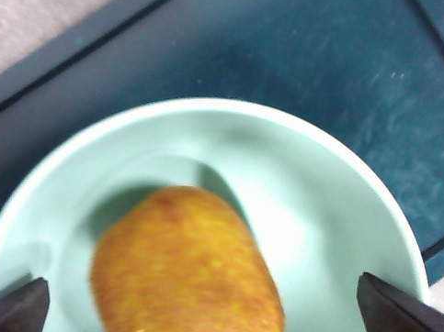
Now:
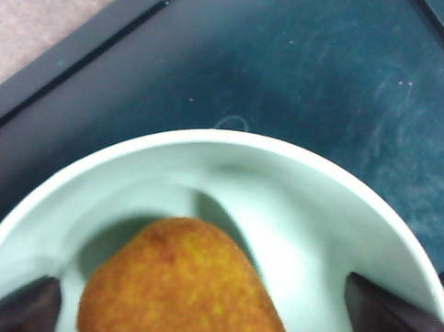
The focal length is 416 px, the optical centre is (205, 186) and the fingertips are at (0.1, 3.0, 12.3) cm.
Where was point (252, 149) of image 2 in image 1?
[252, 118]
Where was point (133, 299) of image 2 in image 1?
[141, 253]
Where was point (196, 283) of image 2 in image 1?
[197, 240]
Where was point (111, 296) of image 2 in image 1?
[122, 250]
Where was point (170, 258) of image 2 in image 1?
[174, 218]
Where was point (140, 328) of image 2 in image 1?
[147, 278]
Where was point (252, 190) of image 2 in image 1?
[252, 162]
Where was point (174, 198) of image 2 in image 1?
[178, 169]
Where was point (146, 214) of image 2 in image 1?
[153, 183]
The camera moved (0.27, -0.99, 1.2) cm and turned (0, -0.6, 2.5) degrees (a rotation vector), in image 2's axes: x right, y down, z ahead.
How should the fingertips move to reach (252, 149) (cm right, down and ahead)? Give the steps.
In image 1: (252, 118)
Lens distortion: small
Corrected for the turn = (252, 118) rotated by (0, 0.6, -2.5) degrees = (253, 116)
Disparity in y = 116 - 149 = -33 px
Pixels from centre = 116 - 186 = -70 px
Depth = (focal length * move down - pixels from centre * move ahead) / disparity = (416 * (-0.99) - (-70) * 1.2) / (-33) = (-411.84 - (-84)) / (-33) = -327.84 / (-33) = 9.9 cm
Right of the camera = (x - centre x) * depth / focal length = (252 - 205) * 9.9 / 416 = 1.1 cm
Down from the camera = (y - centre y) * depth / focal length = (149 - 186) * 9.9 / 416 = -0.9 cm
From the fingertips = (right, down, depth) - fingertips = (1.1, -0.9, 9.9) - (0.1, 3.0, 12.3) = (1.0, -3.9, -2.4) cm
If I closed now, would that point be between the fingertips? no
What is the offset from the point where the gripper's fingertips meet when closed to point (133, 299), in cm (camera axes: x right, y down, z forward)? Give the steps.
In image 1: (141, 253)
Lens distortion: small
Corrected for the turn = (141, 253) rotated by (0, 0.6, -2.5) degrees = (148, 256)
Disparity in y = 256 - 299 = -43 px
Pixels from centre = 256 - 186 = 70 px
Depth = (focal length * move down - pixels from centre * move ahead) / disparity = (416 * (-0.99) - 70 * 1.2) / (-43) = (-411.84 - 84) / (-43) = -495.84 / (-43) = 11.5 cm
Right of the camera = (x - centre x) * depth / focal length = (133 - 205) * 11.5 / 416 = -2.0 cm
Down from the camera = (y - centre y) * depth / focal length = (299 - 186) * 11.5 / 416 = 3.1 cm
From the fingertips = (right, down, depth) - fingertips = (-2.0, 3.1, 11.5) - (0.1, 3.0, 12.3) = (-2.1, 0.1, -0.8) cm
If I closed now, would that point be between the fingertips? maybe
